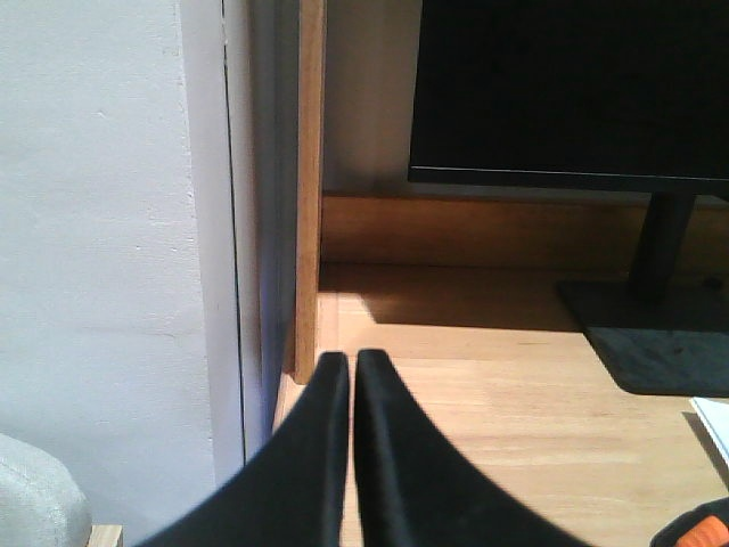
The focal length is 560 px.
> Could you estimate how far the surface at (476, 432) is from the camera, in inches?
About 15.2 inches
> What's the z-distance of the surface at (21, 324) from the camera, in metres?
About 0.370 metres
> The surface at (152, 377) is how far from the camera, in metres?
About 0.396 metres
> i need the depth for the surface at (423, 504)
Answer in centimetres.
About 6.6 centimetres
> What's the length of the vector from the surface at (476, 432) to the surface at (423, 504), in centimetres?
About 34.3 centimetres
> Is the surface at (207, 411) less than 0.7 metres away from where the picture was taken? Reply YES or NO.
YES
